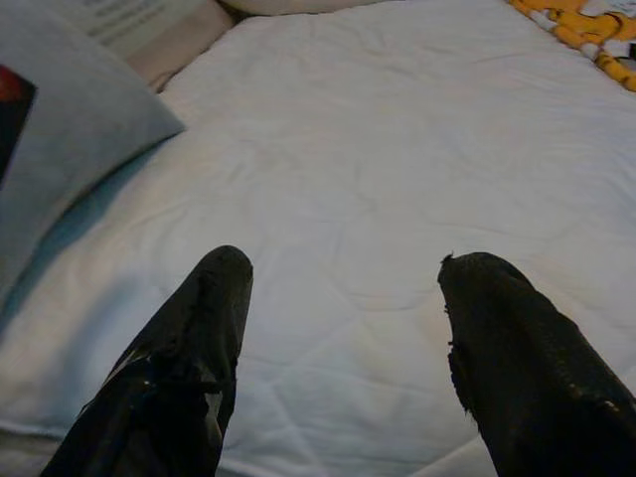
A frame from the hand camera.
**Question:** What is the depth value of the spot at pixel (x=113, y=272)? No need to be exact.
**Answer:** 0.36 m.

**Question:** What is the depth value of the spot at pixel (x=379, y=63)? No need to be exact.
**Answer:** 0.71 m.

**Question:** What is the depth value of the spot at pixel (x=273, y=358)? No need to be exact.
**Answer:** 0.29 m.

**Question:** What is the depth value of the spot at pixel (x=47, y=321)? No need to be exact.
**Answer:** 0.34 m.

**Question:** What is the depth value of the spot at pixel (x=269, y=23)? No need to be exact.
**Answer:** 1.03 m.

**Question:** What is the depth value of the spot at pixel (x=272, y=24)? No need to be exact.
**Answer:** 1.02 m.

